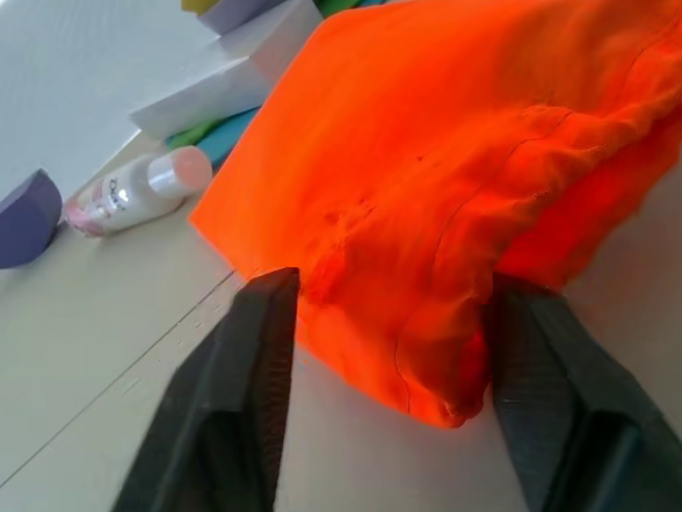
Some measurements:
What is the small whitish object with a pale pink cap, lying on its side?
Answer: A small bottle
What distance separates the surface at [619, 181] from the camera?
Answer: 9.4 centimetres
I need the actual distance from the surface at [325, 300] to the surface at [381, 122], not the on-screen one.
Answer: 5.8 centimetres
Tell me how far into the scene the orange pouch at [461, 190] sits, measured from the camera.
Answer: 9.1 centimetres
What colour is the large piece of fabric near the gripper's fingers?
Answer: Bright orange
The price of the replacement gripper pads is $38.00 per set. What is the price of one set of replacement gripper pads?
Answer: One set of replacement gripper pads costs $38.00.
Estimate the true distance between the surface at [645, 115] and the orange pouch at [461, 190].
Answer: 4.0 centimetres
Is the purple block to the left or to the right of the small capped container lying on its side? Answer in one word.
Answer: Left
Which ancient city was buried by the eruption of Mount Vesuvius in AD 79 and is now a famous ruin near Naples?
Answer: Pompeii
